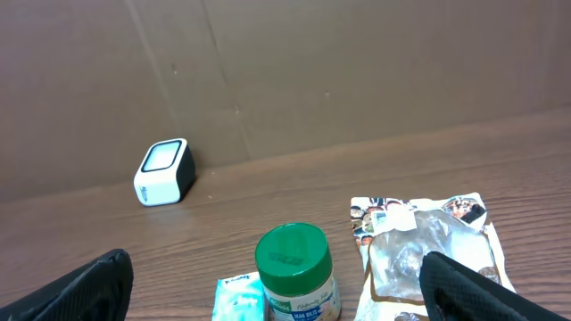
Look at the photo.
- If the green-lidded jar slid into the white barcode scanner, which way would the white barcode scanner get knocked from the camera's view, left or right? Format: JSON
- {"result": "left"}
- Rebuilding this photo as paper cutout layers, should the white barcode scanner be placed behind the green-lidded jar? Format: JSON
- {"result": "yes"}
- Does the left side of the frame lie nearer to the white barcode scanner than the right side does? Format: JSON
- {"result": "yes"}
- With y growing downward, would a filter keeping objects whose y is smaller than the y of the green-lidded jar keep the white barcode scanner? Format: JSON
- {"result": "yes"}
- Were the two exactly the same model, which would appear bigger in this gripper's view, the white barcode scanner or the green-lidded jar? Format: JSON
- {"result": "the green-lidded jar"}
